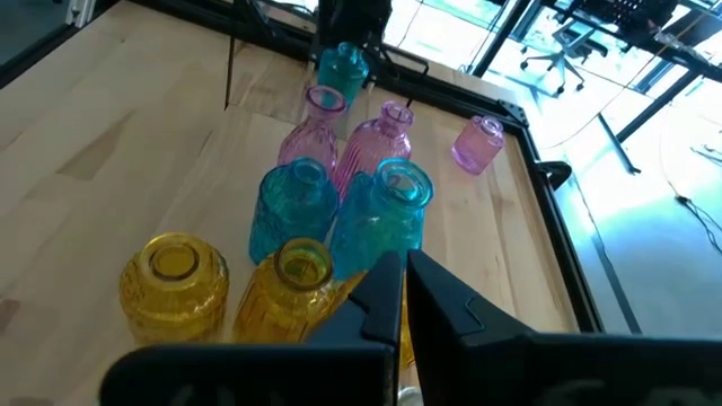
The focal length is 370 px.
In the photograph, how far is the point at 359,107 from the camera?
60.5cm

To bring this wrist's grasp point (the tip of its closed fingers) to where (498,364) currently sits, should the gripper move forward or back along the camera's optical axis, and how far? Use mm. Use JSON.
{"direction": "back", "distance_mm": 64}

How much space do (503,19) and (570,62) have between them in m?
1.280

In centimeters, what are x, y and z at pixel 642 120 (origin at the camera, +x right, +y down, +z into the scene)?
(225.3, -69.2, 299.1)

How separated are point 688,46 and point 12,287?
3.173 m

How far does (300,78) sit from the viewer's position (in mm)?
604

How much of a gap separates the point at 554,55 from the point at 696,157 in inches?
65.34

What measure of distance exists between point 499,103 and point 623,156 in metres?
2.809

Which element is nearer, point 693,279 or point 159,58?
point 159,58

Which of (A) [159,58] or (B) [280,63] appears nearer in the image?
(A) [159,58]

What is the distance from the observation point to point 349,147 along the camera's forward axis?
34.2cm

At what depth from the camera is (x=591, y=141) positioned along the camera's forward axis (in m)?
2.953

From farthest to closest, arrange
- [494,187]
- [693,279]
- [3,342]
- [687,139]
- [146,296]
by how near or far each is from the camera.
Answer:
1. [687,139]
2. [693,279]
3. [494,187]
4. [3,342]
5. [146,296]

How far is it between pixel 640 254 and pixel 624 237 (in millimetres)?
124

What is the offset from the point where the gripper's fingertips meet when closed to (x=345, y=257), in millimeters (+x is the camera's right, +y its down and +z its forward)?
(-27, 23, 176)

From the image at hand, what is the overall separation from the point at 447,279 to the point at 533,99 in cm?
343.7

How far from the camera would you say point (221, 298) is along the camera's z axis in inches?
9.05

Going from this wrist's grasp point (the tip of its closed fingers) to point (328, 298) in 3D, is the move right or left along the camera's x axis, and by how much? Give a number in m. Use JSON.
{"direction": "left", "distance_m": 0.034}

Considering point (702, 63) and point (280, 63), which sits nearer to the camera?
point (280, 63)

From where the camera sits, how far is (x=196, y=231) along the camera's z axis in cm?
32.4

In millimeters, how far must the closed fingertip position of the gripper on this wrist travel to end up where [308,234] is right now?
178

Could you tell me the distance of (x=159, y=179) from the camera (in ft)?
1.291

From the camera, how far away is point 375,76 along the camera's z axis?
64.7 centimetres

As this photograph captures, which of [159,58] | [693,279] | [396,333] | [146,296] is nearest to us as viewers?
[396,333]

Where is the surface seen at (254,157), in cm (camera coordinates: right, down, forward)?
(-12.3, -5.1, 40.2)

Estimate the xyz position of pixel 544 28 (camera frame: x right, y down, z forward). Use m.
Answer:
(1.645, -1.637, 3.403)

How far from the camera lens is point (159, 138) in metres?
0.428
